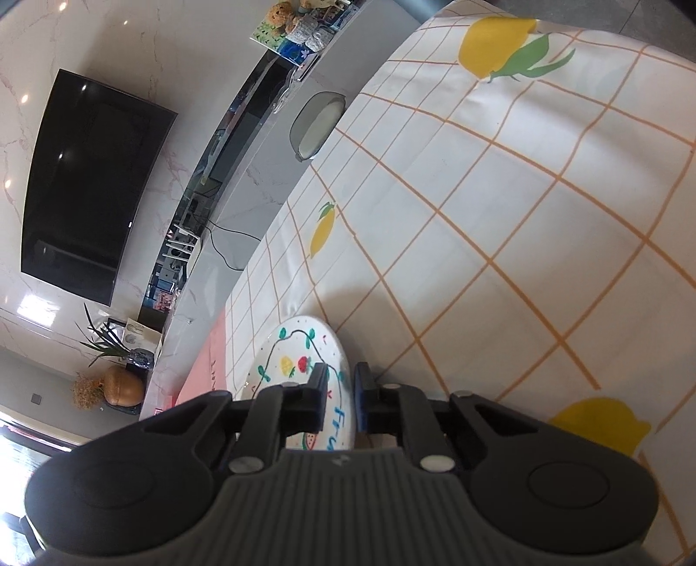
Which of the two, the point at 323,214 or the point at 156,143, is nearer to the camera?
the point at 323,214

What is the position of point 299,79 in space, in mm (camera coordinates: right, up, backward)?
(-172, 843, -1084)

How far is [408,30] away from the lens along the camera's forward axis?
3.063 feet

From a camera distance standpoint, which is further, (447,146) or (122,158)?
(122,158)

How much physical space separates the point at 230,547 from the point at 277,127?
129.1 cm

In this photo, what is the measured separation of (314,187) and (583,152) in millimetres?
237

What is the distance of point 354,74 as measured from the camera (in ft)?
3.381

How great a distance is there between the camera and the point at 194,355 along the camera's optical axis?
5.726 ft

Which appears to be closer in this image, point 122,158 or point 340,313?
point 340,313

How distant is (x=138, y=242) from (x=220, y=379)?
1.509 metres

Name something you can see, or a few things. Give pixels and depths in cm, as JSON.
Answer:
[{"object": "lemon-print checked cloth", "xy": [500, 226], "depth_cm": 12.5}]

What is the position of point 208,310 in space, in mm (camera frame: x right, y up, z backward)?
(-692, -84, -1583)

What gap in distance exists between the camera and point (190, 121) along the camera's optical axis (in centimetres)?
118.2

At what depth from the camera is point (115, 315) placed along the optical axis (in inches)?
66.47

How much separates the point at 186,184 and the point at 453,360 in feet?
5.184

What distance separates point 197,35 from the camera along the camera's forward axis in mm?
939

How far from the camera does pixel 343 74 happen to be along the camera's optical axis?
102.7 cm

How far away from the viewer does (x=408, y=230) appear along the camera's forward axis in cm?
17.1
